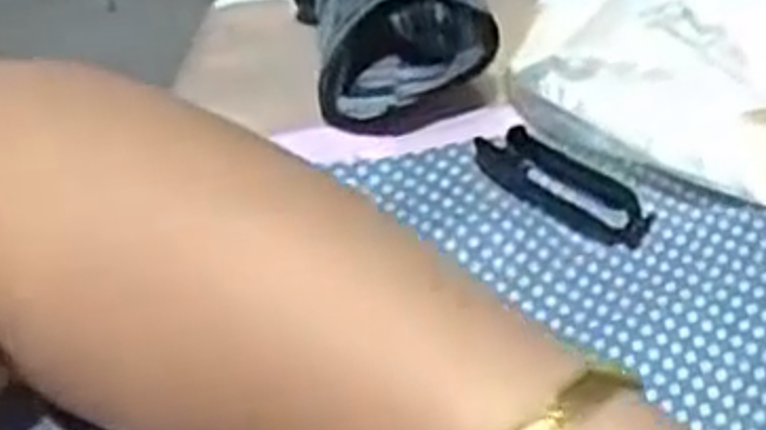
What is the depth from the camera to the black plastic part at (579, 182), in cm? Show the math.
Opposite edges: (479, 140), (646, 234)
Real size across the line of sight ≈ 5.7 cm
Apparent size = √((646 - 479)² + (234 - 140)²) = 192 px
Focal length ≈ 1330 px
Distance from the camera = focal length · real size / apparent size = 1330 · 5.7 / 192 = 39.5 cm
